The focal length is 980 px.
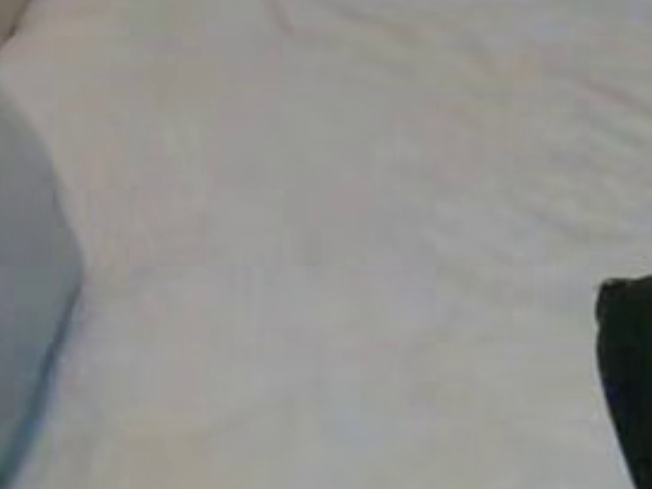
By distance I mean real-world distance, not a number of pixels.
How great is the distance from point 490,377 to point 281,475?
0.404 ft

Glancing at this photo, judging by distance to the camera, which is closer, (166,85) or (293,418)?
(293,418)

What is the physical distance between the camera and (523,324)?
515 mm

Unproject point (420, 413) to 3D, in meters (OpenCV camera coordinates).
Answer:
(0.041, 0.075, 0.444)

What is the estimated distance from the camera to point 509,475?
1.363 feet

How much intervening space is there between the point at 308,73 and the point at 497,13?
0.258 m

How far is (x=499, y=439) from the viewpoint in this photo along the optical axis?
0.435m

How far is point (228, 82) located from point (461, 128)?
0.185 m

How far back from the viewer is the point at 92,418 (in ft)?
1.371

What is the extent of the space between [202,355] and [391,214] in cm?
18.7

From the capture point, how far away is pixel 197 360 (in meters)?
0.460

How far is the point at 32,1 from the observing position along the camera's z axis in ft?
3.001

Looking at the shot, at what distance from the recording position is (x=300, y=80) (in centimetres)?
79.2

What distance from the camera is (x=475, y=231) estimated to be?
1.961 ft

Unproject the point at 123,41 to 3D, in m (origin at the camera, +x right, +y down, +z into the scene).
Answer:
(-0.176, -0.176, 0.840)

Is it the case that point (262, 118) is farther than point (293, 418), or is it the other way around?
point (262, 118)

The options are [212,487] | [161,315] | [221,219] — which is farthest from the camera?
[221,219]

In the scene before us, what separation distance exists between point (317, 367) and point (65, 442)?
4.89 inches

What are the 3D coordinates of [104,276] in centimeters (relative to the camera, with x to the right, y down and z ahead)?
(-11.8, 1.8, 51.7)

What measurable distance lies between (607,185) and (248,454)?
1.185ft

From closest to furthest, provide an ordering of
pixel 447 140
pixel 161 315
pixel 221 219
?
pixel 161 315
pixel 221 219
pixel 447 140

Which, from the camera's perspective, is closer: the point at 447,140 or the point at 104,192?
the point at 104,192

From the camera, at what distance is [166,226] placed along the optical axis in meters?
0.571
